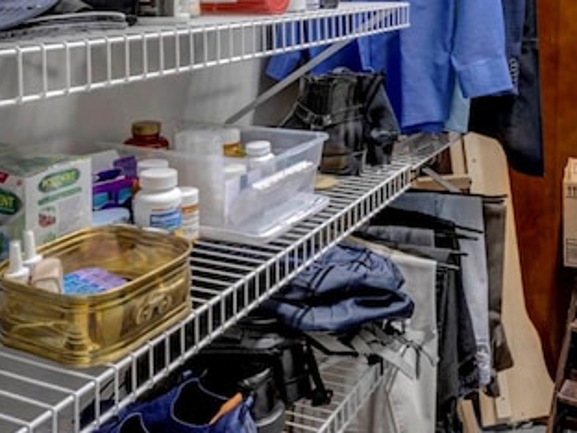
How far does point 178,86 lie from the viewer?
1637 mm

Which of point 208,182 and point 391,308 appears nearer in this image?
point 208,182

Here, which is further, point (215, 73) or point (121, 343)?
point (215, 73)

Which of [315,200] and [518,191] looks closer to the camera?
[315,200]

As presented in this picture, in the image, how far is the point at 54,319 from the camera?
2.86 ft

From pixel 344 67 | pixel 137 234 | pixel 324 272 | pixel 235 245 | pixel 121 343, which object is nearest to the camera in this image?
pixel 121 343

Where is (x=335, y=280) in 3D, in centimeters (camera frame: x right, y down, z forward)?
(8, 11, 157)

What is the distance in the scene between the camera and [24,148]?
1177 mm

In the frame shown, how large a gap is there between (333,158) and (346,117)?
8 cm

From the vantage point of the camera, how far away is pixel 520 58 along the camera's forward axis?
2167 millimetres

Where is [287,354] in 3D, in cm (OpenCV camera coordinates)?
(0, 23, 147)

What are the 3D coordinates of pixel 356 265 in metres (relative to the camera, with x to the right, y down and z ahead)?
(0.12, 0.09, 1.63)

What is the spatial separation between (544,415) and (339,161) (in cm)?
138

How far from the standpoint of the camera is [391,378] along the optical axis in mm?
1718

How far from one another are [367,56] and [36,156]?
3.29ft

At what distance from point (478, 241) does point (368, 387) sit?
57 centimetres

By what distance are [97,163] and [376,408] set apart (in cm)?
81

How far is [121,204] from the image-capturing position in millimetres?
1241

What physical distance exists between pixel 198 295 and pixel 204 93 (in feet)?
2.36

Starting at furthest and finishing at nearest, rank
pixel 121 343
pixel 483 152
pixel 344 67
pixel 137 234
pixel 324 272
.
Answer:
1. pixel 483 152
2. pixel 344 67
3. pixel 324 272
4. pixel 137 234
5. pixel 121 343

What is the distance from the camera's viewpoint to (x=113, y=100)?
146cm

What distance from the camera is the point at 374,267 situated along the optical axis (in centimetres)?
163

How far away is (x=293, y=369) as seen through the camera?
1472mm
